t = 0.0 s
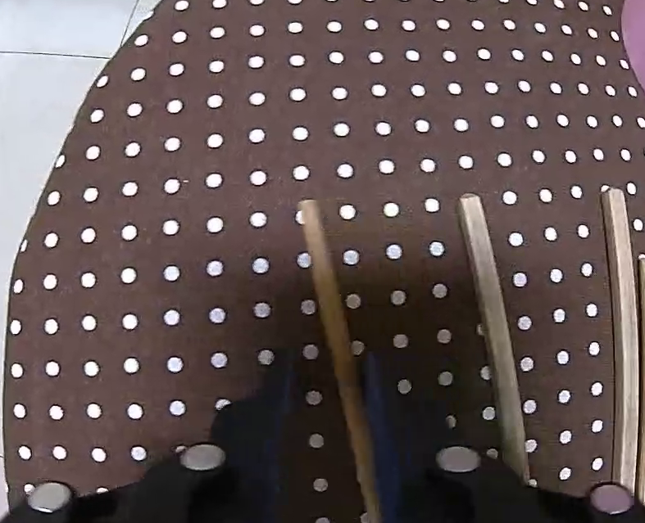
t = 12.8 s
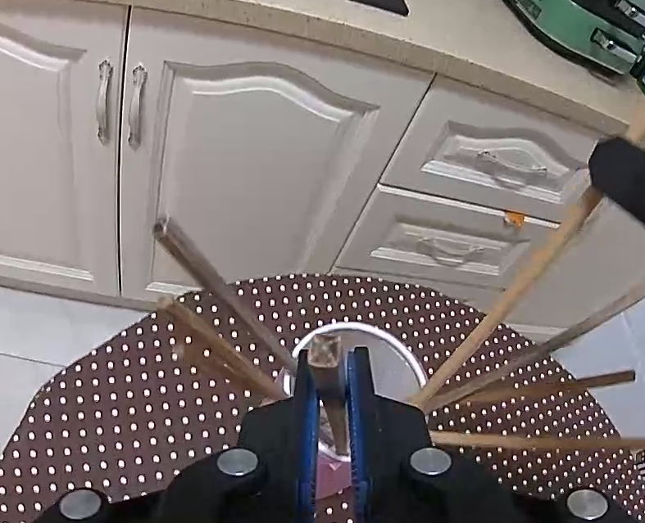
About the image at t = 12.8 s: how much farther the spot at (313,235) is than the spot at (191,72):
26.0 cm.
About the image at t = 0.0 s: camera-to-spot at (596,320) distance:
12.8 cm.
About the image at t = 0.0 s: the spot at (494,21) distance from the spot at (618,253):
8.1 cm.
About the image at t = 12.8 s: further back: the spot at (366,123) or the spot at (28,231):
The spot at (28,231).
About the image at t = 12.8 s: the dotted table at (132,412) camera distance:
29.6 cm.
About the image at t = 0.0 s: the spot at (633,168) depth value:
13.6 cm.
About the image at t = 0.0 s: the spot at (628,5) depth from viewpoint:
14.1 cm.
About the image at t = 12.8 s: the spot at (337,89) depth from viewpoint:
60.9 cm.
